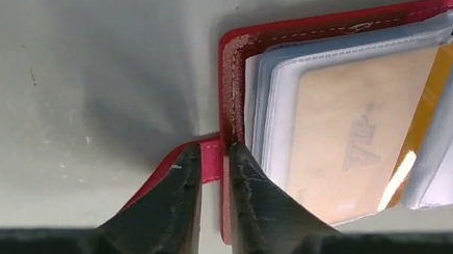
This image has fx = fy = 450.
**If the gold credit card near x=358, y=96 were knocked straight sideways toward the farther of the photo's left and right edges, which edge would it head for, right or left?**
left

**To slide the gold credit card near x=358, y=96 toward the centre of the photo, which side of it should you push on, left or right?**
right

